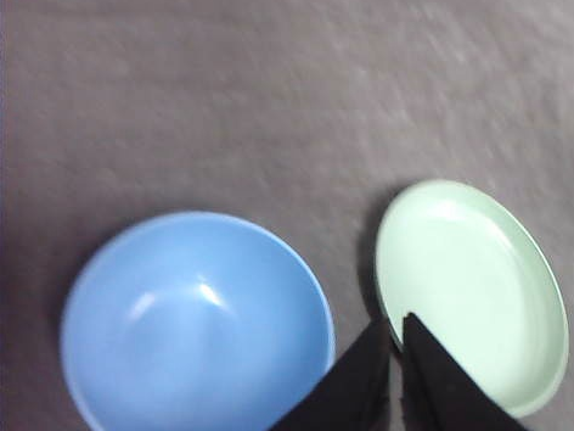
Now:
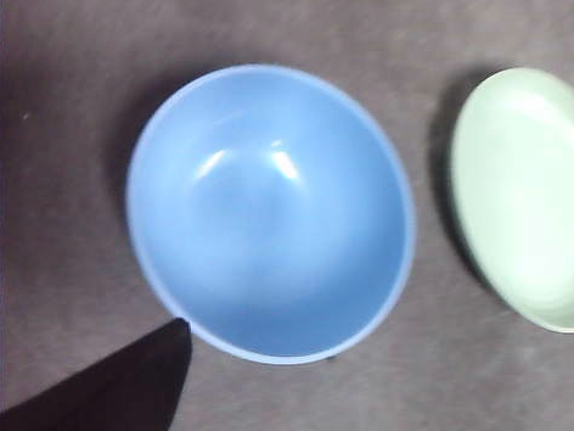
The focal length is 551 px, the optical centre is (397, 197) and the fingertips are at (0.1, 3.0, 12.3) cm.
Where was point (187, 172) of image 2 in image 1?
[120, 318]
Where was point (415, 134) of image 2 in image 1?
[343, 252]
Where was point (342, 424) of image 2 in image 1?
out of view
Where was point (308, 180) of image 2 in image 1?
[234, 308]
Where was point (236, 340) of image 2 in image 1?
out of view
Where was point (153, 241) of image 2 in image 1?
[89, 386]
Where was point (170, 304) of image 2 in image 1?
out of view
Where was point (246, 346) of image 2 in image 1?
out of view
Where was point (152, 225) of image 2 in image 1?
[86, 370]
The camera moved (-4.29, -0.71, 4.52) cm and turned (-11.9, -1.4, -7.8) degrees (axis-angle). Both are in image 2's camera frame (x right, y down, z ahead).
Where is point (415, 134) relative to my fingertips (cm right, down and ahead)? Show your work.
Match in image 1: (343, 252)
Lens distortion: small
Without the rotation = (343, 252) rotated by (11.9, 1.4, 7.8) degrees = (357, 131)
Disparity in x = 357 - 415 = -58 px
Pixels from centre = 357 - 397 = -40 px
Depth = (focal length · move right - pixels from centre · move ahead) / disparity = (551 · (-4.29) - (-40) · 4.52) / (-58) = (-2363.79 - (-180.8)) / (-58) = -2182.99 / (-58) = 37.6 cm
Right of the camera = (x - centre x) · depth / focal length = (415 - 397) · 37.6 / 551 = 1.2 cm
Down from the camera = (y - centre y) · depth / focal length = (134 - 197) · 37.6 / 551 = -4.3 cm
From the fingertips = (right, down, depth) - fingertips = (1.2, -4.3, 37.6) - (0.1, 3.0, 12.3) = (1.1, -7.3, 25.3) cm
Would closing now pinch that exact spot? no
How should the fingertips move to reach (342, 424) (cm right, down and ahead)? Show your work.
Match in image 1: out of view, so can't triangulate
Estimated depth ≈ 30.1 cm
Right of the camera = (x - centre x) · depth / focal length = (342 - 397) · 30.1 / 551 = -3.0 cm
Down from the camera = (y - centre y) · depth / focal length = (424 - 197) · 30.1 / 551 = 12.4 cm
From the fingertips = (right, down, depth) - fingertips = (-3.0, 12.4, 30.1) - (0.1, 3.0, 12.3) = (-3.1, 9.4, 17.8) cm
Would closing now pinch that exact spot? no
